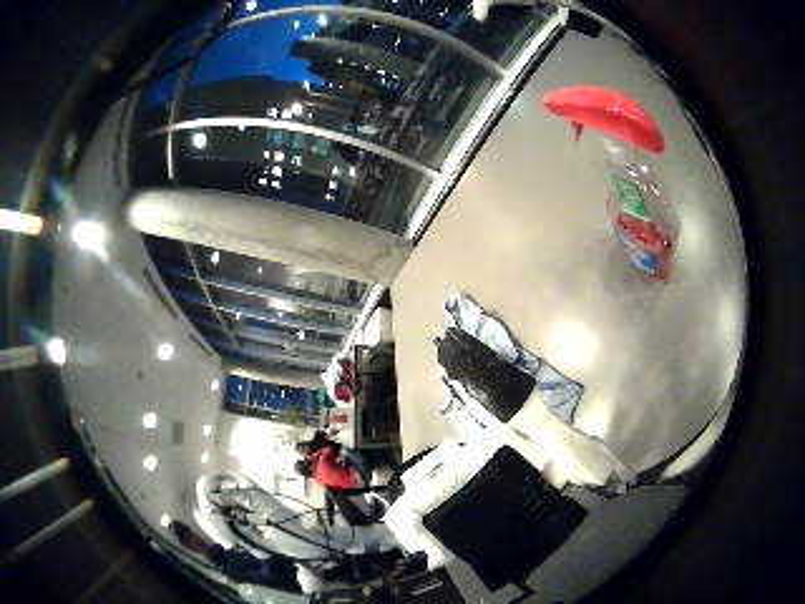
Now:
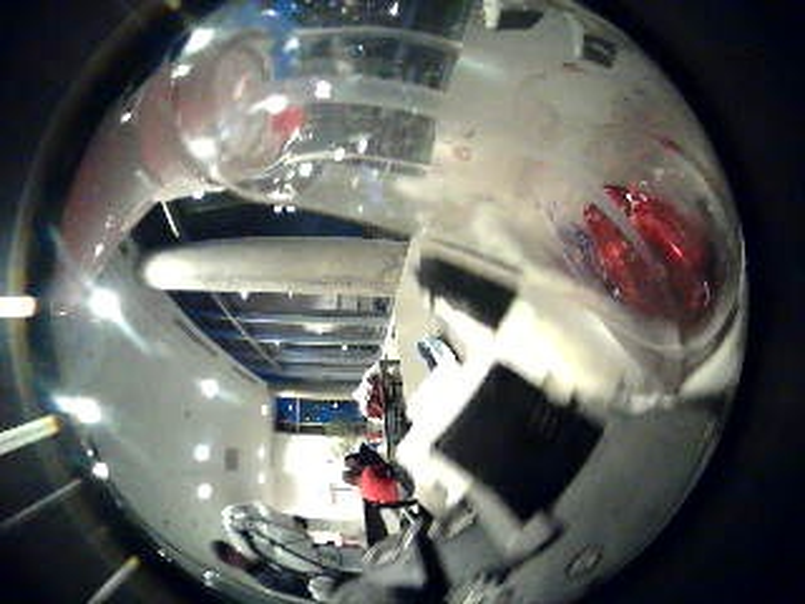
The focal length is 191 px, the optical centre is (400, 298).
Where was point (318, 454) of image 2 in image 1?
[264, 440]
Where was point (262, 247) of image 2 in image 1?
[259, 206]
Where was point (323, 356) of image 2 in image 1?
[283, 337]
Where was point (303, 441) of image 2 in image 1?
[250, 424]
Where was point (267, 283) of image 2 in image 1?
[256, 245]
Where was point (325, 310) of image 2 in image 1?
[293, 289]
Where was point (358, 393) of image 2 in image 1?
[326, 375]
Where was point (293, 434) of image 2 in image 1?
[240, 415]
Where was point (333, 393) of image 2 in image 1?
[288, 378]
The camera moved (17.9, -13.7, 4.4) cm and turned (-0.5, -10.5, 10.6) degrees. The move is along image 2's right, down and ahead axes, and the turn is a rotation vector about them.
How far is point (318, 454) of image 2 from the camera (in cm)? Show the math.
Match in image 1: (264, 440)
Lens distortion: too large to triangulate
Depth by eye ≈ 484.8 cm
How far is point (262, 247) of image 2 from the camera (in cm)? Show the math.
Match in image 1: (259, 206)
Lens distortion: too large to triangulate
Depth by eye ≈ 155.9 cm
